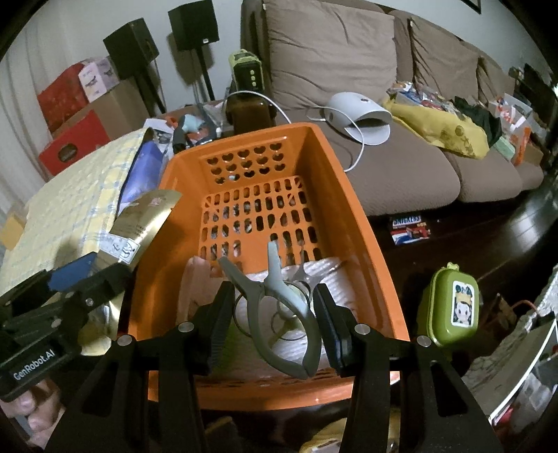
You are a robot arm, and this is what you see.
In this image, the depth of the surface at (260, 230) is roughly thirty centimetres.
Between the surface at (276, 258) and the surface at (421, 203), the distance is fifty-six centimetres.
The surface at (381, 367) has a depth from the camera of five centimetres.
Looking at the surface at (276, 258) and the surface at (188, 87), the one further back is the surface at (188, 87).
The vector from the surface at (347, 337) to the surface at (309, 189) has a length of twenty-seven centimetres.
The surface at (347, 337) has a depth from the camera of seven centimetres.
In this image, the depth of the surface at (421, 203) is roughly fifty centimetres.
